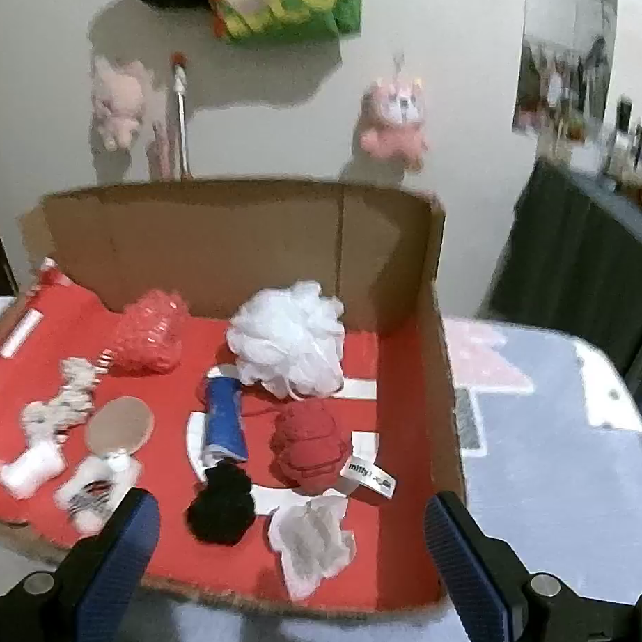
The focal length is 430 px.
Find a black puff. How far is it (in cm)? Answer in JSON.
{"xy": [221, 516], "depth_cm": 23.3}
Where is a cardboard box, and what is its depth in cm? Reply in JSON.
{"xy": [216, 242], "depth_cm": 35.0}
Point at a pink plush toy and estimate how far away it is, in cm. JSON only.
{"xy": [395, 107], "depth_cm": 86.7}
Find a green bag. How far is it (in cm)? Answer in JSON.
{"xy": [290, 16], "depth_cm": 67.0}
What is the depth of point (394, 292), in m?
0.355
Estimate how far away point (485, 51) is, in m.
0.771
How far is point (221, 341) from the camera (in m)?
0.379
